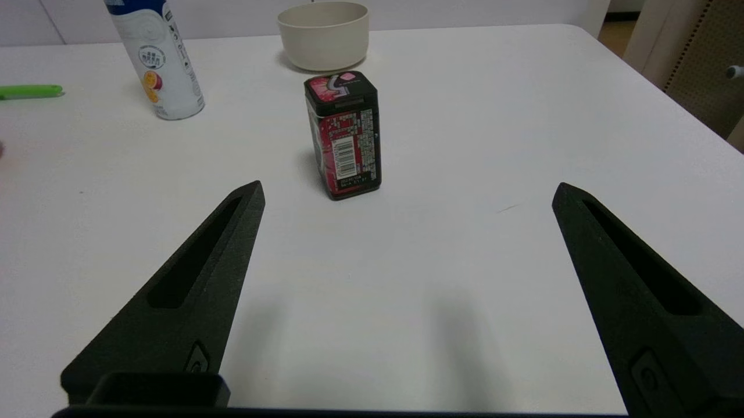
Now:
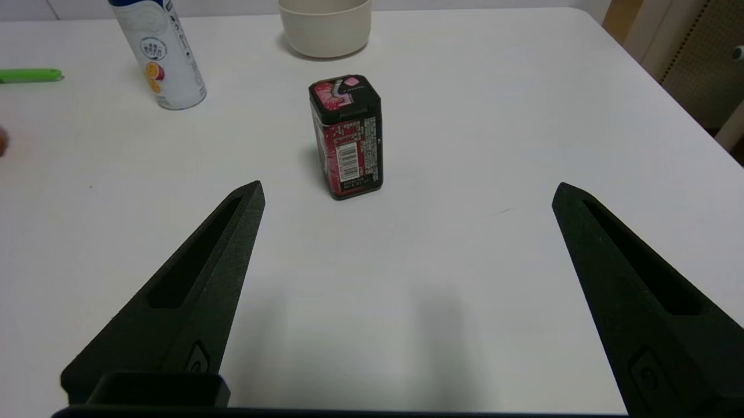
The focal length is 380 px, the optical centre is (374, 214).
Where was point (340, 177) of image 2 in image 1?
[337, 175]
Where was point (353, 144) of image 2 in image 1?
[350, 138]
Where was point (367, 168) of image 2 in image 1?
[365, 165]
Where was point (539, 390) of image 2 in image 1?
[558, 392]
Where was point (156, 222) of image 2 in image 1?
[145, 225]
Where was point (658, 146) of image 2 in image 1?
[665, 146]
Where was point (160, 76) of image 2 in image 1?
[158, 86]
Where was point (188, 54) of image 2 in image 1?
[187, 64]
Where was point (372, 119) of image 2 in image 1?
[368, 112]
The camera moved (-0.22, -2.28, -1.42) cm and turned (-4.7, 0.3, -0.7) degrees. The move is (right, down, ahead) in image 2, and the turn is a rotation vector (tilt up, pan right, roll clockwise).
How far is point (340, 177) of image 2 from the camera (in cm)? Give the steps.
Match in image 1: (337, 175)
Lens distortion: small
Corrected for the turn = (337, 175) rotated by (4.7, -0.3, 0.7) degrees = (335, 143)
Parallax in y = 143 − 177 = -34 px
Pixels from centre = 143 − 214 = -71 px
Depth = (focal length × move down − pixels from centre × move ahead) ÷ parallax = (380 × (-2.28) − (-71) × (-1.42)) ÷ (-34) = (-866.4 − 100.82) ÷ (-34) = -967.22 ÷ (-34) = 28.4 cm
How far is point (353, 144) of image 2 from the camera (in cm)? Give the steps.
Match in image 1: (350, 138)
Lens distortion: small
Corrected for the turn = (350, 138) rotated by (4.7, -0.3, 0.7) degrees = (349, 105)
Parallax in y = 105 − 144 = -39 px
Pixels from centre = 105 − 214 = -109 px
Depth = (focal length × move down − pixels from centre × move ahead) ÷ parallax = (380 × (-2.28) − (-109) × (-1.42)) ÷ (-39) = (-866.4 − 154.78) ÷ (-39) = -1021.18 ÷ (-39) = 26.2 cm
